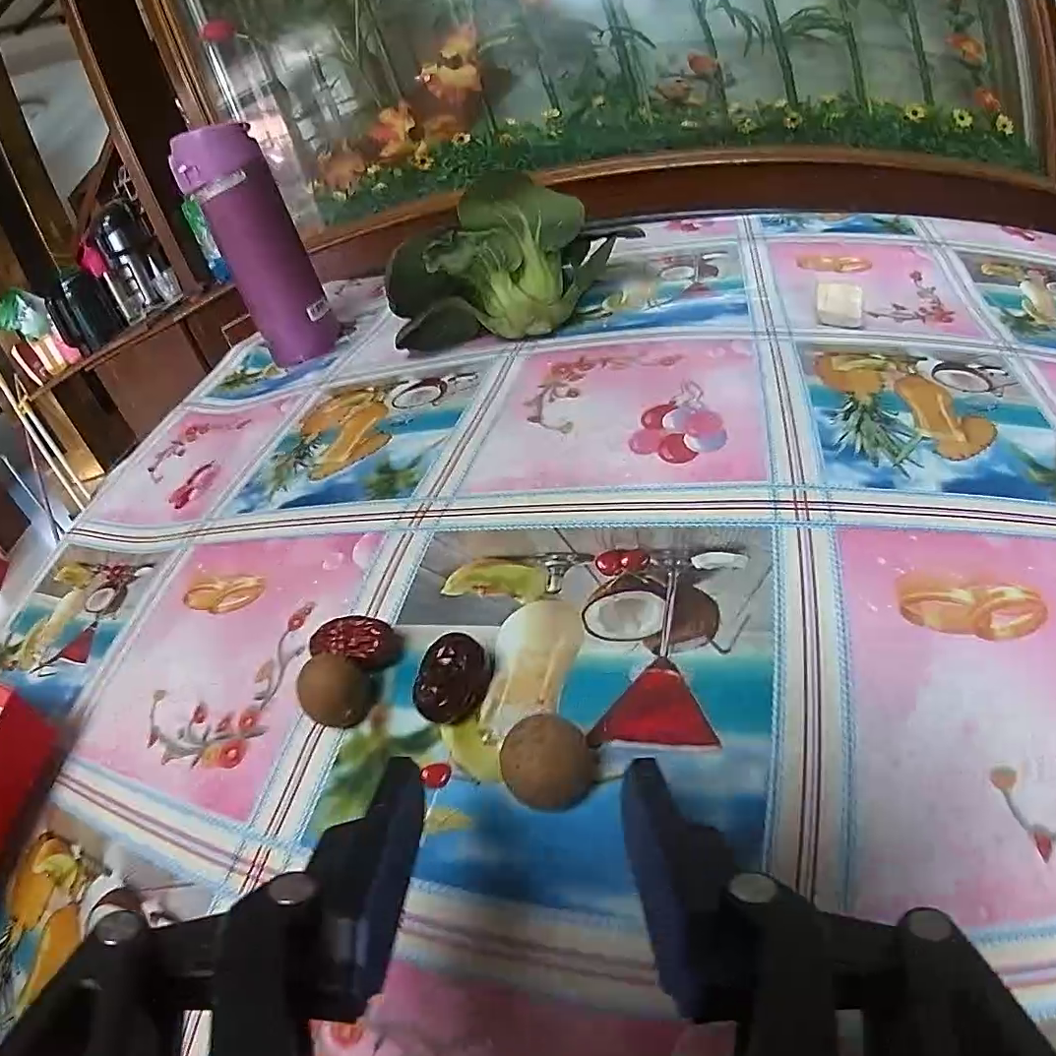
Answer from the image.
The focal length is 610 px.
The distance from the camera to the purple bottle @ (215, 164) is 30 cm.
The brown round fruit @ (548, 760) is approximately 2 cm in width.
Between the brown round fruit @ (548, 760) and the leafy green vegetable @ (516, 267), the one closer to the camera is the brown round fruit.
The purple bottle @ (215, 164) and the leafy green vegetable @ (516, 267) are 25 cm apart.
